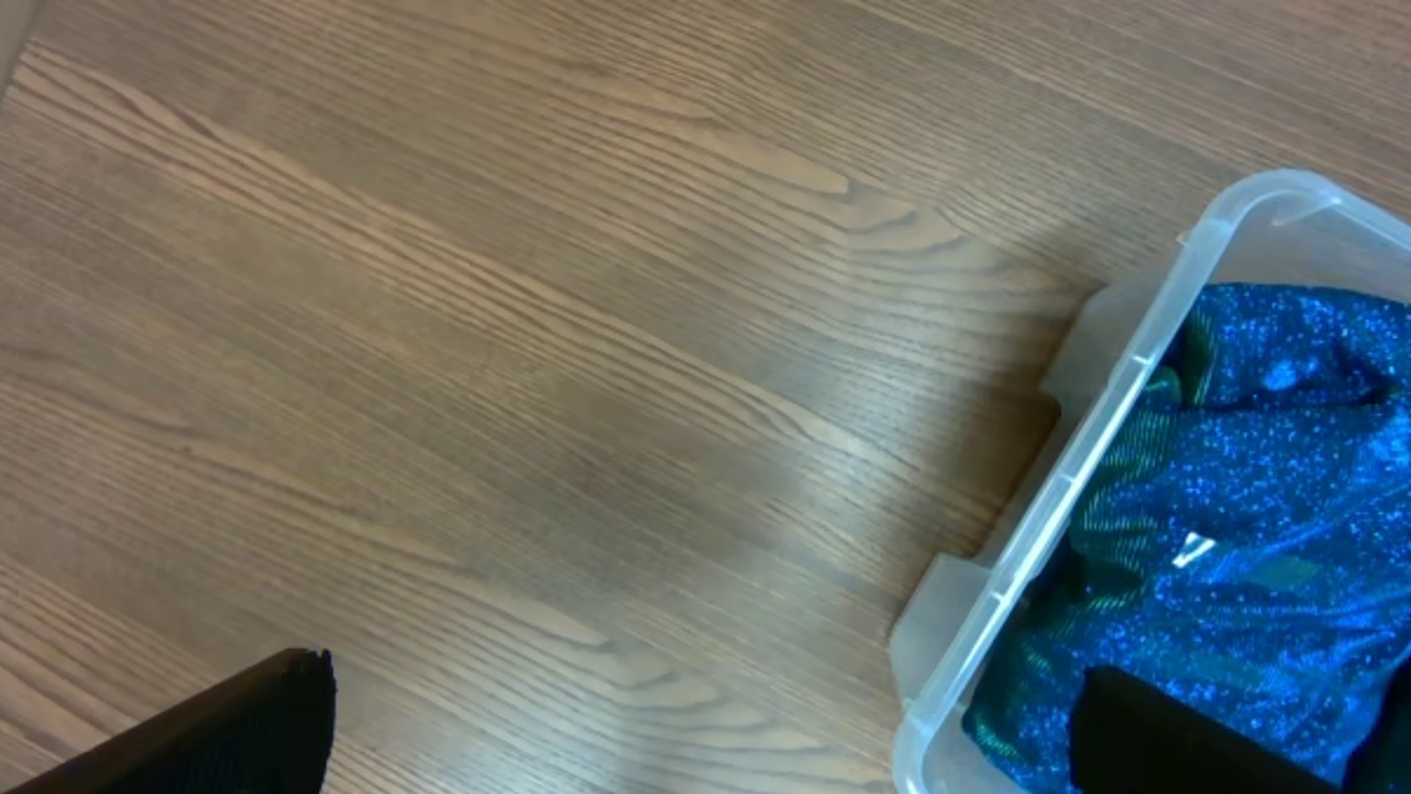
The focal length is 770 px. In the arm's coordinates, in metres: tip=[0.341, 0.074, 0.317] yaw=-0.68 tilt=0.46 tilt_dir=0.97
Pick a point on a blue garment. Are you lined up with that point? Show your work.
Blue garment: pixel (1245, 576)
Where the gripper would land: (720, 486)
Error right in the image ≈ 0.200 m
Error up in the image ≈ -0.022 m
Image right, in the arm's axes = (cos(yaw), sin(yaw)) = (cos(-0.68), sin(-0.68)) = (0.778, -0.629)
Image up, in the arm's axes = (-sin(yaw), cos(yaw)) = (0.629, 0.778)
Move = error right · image right + error up · image up = 0.200 · (0.778, -0.629) + (-0.022) · (0.629, 0.778) = (0.142, -0.143) m
Target = tip + move = (0.341, 0.074) + (0.142, -0.143) = (0.483, -0.069) m
Length of the move = √(0.142² + (-0.143)²) = 0.202 m
Lined up (within 0.02 m)? 0.202 ≥ 0.02, so no
